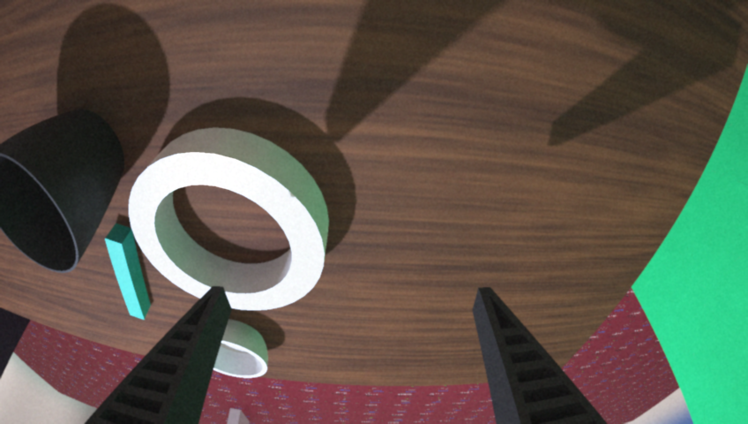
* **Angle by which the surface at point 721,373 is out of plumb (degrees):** 0°
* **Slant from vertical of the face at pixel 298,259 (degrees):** 90°
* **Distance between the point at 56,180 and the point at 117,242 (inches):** 3.5 in
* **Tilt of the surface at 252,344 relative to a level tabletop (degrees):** 83°
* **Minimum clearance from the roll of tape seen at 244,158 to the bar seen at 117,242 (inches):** 1.0 in
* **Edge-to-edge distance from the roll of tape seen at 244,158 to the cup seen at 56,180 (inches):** 0.5 in
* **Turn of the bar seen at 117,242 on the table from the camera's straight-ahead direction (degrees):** 18°
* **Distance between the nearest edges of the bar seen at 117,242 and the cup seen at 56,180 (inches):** 1.0 in
